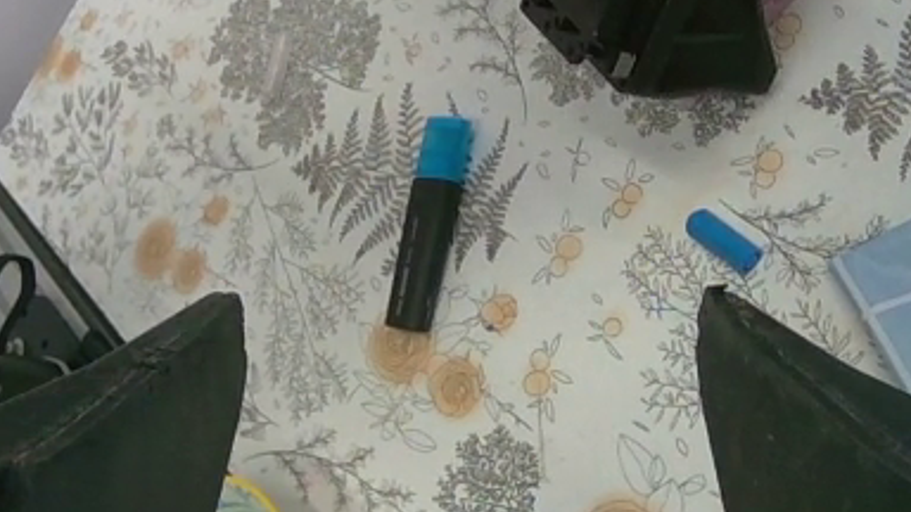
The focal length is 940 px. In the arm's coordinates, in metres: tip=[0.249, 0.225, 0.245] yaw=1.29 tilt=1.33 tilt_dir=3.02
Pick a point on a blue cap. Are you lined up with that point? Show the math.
Blue cap: at (449, 136)
Where the gripper would land if it went straight down: (845, 468)
Error right in the image ≈ -0.157 m
Error up in the image ≈ 0.166 m
Image right, in the arm's axes = (cos(yaw), sin(yaw)) = (cos(1.29), sin(1.29)) = (0.277, 0.961)
Image up, in the arm's axes = (-sin(yaw), cos(yaw)) = (-0.961, 0.277)
Move = error right × image right + error up × image up = -0.157 × (0.277, 0.961) + 0.166 × (-0.961, 0.277) = (-0.203, -0.105) m
Target = tip + move = (0.249, 0.225) + (-0.203, -0.105) = (0.046, 0.120) m
Distance to move = √((-0.203)² + (-0.105)²) = 0.229 m
Lined up (within 0.02 m)? 0.229 ≥ 0.02, so no
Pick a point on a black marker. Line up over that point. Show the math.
Black marker: at (435, 202)
Where the gripper would land if it went straight down: (845, 468)
Error right in the image ≈ -0.166 m
Error up in the image ≈ 0.133 m
Image right, in the arm's axes = (cos(yaw), sin(yaw)) = (cos(1.29), sin(1.29)) = (0.277, 0.961)
Image up, in the arm's axes = (-sin(yaw), cos(yaw)) = (-0.961, 0.277)
Move = error right × image right + error up × image up = -0.166 × (0.277, 0.961) + 0.133 × (-0.961, 0.277) = (-0.174, -0.123) m
Target = tip + move = (0.249, 0.225) + (-0.174, -0.123) = (0.075, 0.102) m
Distance to move = √((-0.174)² + (-0.123)²) = 0.213 m
Lined up to begin with (within 0.02 m)? 0.213 ≥ 0.02, so no
